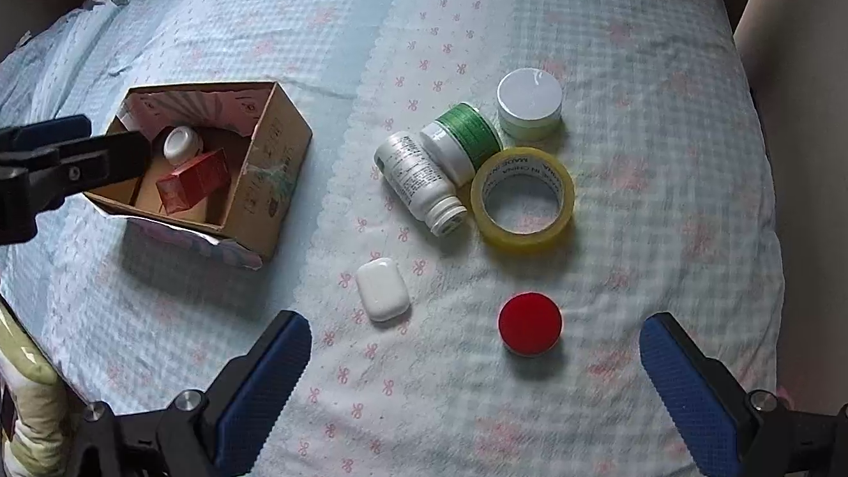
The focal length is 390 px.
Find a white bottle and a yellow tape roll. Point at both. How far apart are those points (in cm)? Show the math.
White bottle: pixel (416, 179), depth ≈ 35.9 cm
Yellow tape roll: pixel (511, 161), depth ≈ 37.4 cm
Difference in the image plane ≈ 9.1 cm
Depth difference = 37.4 - 35.9 = 1.5 cm
Total distance = √(difference in the image plane² + depth difference²) = √(9.1² + 1.5²) = 9.2 cm
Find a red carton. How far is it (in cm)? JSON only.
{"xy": [192, 181], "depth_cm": 34.9}
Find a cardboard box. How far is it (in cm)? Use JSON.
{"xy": [256, 141], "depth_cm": 33.2}
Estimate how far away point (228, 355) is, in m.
0.34
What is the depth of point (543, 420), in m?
0.30
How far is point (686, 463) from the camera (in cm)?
26.6
